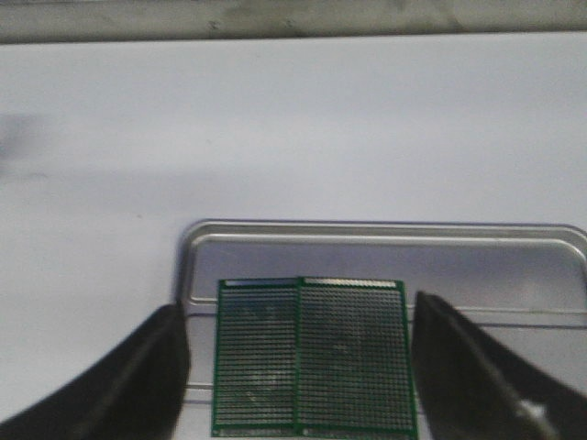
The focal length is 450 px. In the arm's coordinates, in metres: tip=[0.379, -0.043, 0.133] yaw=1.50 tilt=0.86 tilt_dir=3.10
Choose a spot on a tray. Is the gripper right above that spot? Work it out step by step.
Tray: at (515, 277)
Going straight down, the gripper lands at: (310, 395)
Offset right in the picture ≈ 0.114 m
Offset up in the picture ≈ 0.059 m
Picture right, in the arm's axes = (cos(yaw), sin(yaw)) = (cos(1.50), sin(1.50)) = (0.071, 0.997)
Picture up, in the arm's axes = (-sin(yaw), cos(yaw)) = (-0.997, 0.071)
Move = offset right × picture right + offset up × picture up = 0.114 × (0.071, 0.997) + 0.059 × (-0.997, 0.071) = (-0.051, 0.118) m
New position = tip + move = (0.379, -0.043) + (-0.051, 0.118) = (0.328, 0.075) m
Distance to move = √((-0.051)² + 0.118²) = 0.129 m
Lined up (within 0.02 m)? 0.129 ≥ 0.02, so no
